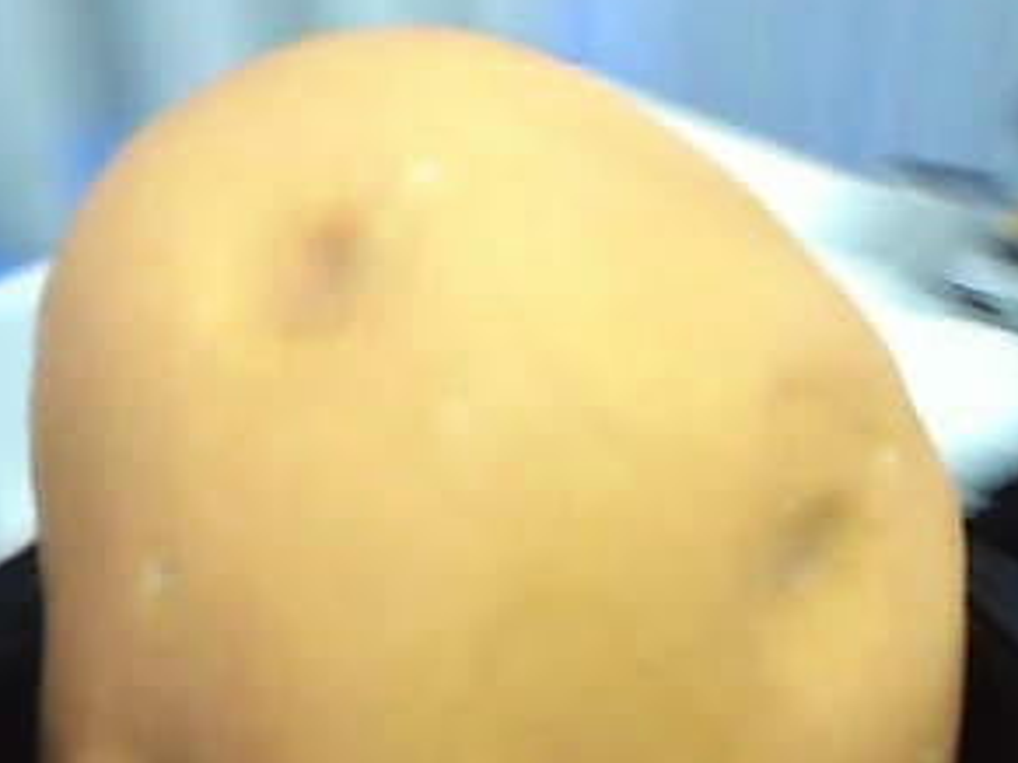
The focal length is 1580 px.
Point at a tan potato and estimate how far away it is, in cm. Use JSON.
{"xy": [488, 572], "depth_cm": 8.1}
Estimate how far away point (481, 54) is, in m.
0.102
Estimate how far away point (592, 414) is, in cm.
8.3
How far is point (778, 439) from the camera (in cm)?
8.8
